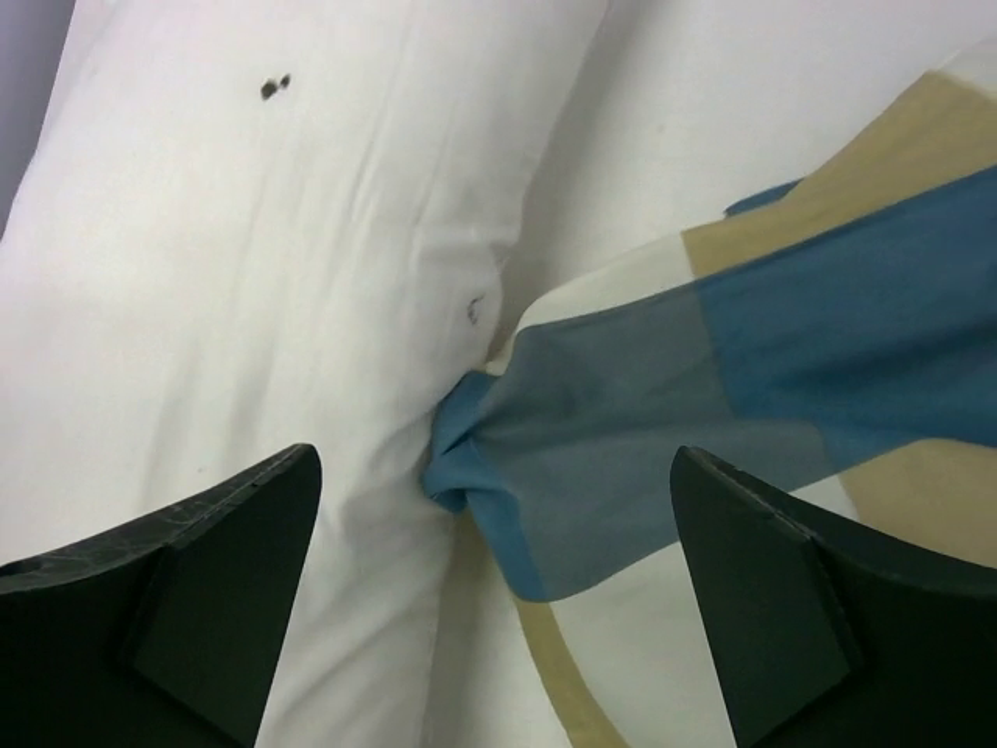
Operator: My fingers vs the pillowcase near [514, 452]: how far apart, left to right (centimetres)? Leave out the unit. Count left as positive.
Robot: -1.5
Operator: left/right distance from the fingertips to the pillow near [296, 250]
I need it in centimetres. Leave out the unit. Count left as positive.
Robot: 8.3
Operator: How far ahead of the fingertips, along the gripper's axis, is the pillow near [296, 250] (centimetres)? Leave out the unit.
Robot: 13.8
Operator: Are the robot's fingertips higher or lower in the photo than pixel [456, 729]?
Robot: higher
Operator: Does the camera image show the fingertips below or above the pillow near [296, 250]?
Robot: below
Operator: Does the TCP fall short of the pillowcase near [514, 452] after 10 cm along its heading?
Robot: no
